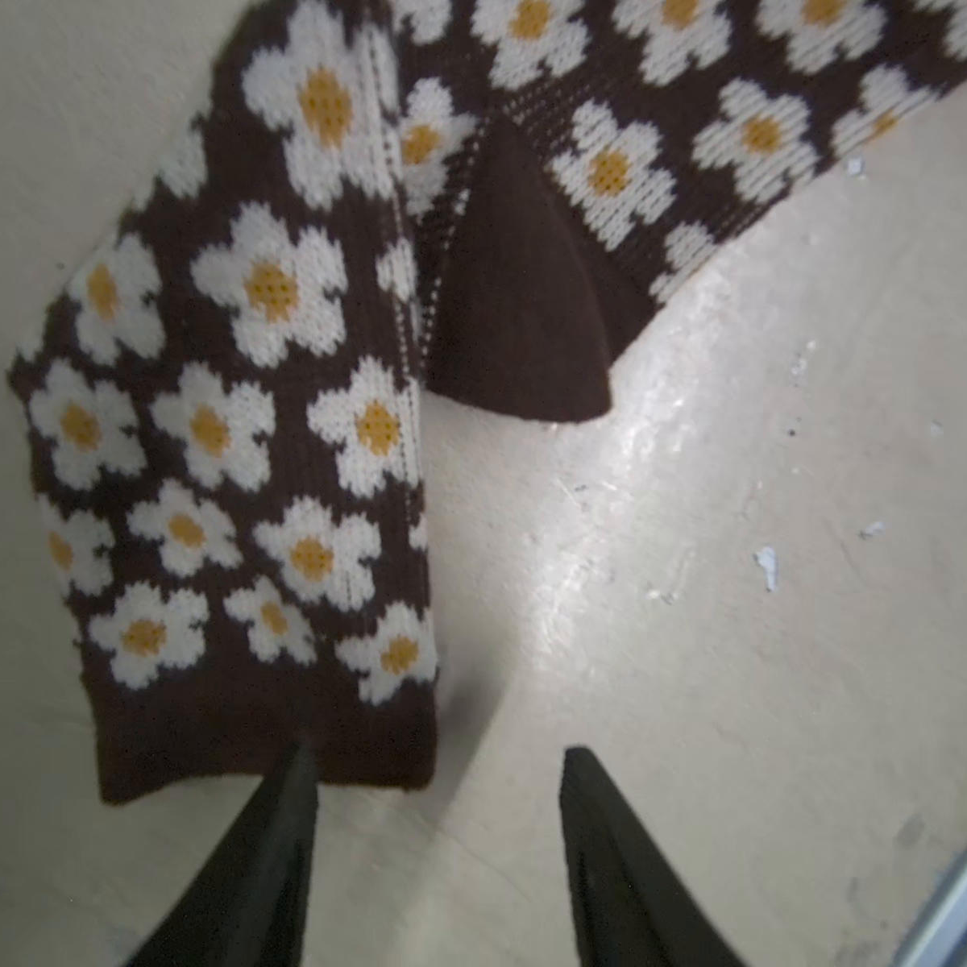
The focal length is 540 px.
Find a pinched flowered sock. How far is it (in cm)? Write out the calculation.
Position in the image: (487, 169)
Edge pixels: (211, 84), (603, 411)
Apparent span = √((603 − 211)² + (411 − 84)²) = 510 px
Physical span ≈ 8.0 cm
Distance = focal length × physical span ÷ apparent span = 540 × 8.0 ÷ 510 = 8.5 cm
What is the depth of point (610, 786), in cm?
8.0
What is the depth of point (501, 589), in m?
0.113
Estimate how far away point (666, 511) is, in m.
0.112
